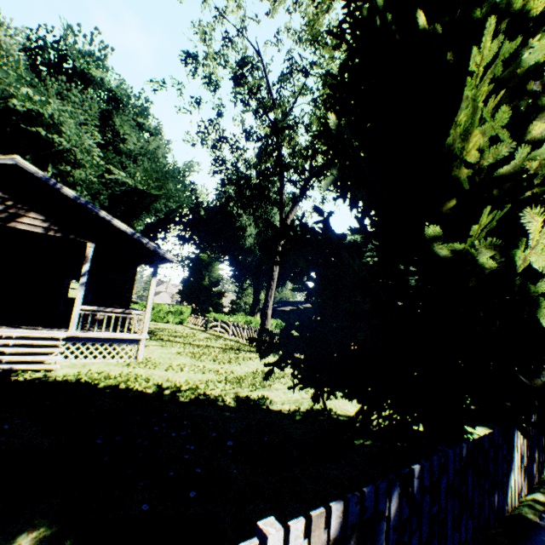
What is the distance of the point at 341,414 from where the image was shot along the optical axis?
7.77 meters

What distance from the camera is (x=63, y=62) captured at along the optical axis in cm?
2664

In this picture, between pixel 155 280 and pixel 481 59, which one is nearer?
pixel 481 59

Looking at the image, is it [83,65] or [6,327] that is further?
[83,65]

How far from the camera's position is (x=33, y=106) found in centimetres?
1838

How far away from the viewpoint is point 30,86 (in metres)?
22.7

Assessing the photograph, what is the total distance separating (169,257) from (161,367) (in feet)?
14.8

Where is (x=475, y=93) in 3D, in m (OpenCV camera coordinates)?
(1.98, -1.75, 2.66)

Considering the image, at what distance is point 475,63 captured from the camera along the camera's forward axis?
266cm

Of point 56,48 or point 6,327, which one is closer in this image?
point 6,327

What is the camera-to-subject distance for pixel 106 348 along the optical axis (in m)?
13.3

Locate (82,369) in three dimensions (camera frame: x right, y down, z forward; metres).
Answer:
(-6.49, 3.29, 9.29)

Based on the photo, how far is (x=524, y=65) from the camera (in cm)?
345

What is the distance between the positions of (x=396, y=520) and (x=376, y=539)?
0.29 metres

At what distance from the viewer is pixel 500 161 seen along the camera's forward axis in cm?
404

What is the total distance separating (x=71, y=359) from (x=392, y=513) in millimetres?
11513

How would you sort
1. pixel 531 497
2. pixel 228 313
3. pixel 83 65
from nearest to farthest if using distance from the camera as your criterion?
1. pixel 531 497
2. pixel 83 65
3. pixel 228 313

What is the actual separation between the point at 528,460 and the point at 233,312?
60.3 meters

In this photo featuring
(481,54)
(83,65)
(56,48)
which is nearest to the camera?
(481,54)

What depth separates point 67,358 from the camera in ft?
32.9

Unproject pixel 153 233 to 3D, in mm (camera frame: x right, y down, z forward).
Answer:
(-20707, -6754, 47500)

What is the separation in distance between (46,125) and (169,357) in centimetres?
1895

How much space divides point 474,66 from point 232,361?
44.1 ft
